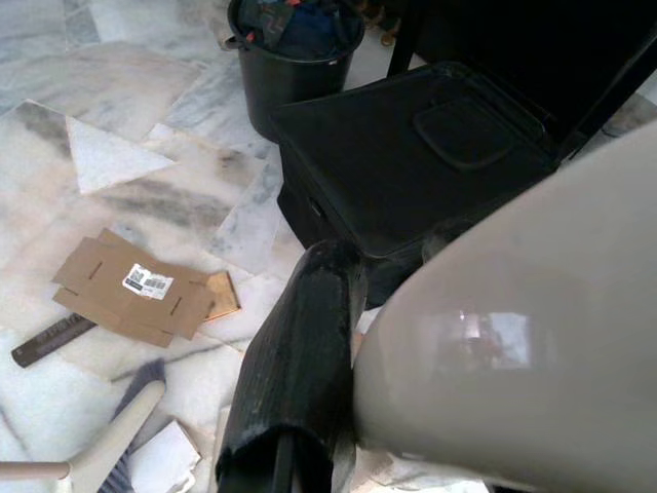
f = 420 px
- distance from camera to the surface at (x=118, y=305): 0.756 metres
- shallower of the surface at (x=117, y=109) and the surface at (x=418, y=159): The surface at (x=418, y=159)
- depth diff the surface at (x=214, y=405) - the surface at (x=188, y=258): -0.133 metres
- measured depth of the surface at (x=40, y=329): 0.746 metres
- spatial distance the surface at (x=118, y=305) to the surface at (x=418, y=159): 0.604 metres
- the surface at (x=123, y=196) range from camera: 0.905 metres
